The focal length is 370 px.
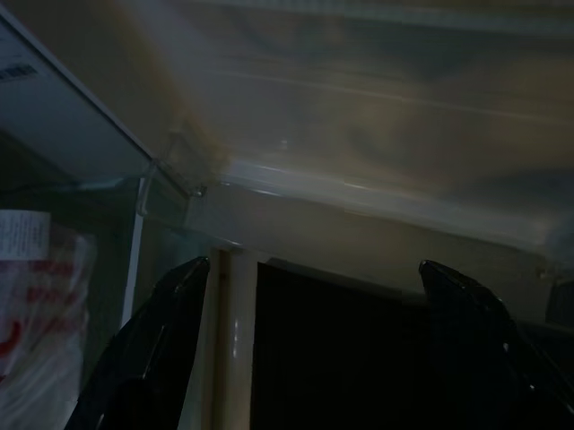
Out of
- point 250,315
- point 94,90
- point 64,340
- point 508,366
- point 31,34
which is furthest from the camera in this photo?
point 250,315

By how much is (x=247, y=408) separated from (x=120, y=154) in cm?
51.3

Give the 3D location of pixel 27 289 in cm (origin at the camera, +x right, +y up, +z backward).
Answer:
(-28.2, -8.1, -39.1)

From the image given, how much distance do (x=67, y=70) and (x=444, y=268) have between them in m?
0.348

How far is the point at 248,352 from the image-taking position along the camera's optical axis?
2.327ft

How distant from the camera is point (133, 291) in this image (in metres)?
0.457

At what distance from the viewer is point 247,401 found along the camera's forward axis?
68.6 cm

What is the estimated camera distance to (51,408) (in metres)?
0.397

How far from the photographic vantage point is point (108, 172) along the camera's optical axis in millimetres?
487

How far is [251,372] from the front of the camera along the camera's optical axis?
0.699 metres

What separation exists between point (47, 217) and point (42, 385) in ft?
0.601

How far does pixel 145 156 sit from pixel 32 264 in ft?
0.567

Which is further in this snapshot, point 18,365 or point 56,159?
point 56,159

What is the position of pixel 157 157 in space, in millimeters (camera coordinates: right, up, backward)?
(-168, 73, -464)

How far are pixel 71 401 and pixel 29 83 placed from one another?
13.38 inches

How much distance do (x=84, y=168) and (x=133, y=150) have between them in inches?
3.49

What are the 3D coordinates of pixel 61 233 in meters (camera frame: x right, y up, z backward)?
(-0.271, -0.022, -0.432)

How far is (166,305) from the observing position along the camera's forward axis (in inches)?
3.31

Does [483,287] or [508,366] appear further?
[483,287]

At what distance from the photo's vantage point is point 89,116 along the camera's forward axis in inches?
14.79

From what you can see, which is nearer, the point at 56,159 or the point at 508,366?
the point at 508,366

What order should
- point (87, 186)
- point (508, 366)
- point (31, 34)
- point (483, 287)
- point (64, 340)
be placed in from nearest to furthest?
1. point (508, 366)
2. point (483, 287)
3. point (31, 34)
4. point (64, 340)
5. point (87, 186)

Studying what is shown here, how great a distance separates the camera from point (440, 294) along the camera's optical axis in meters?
0.102
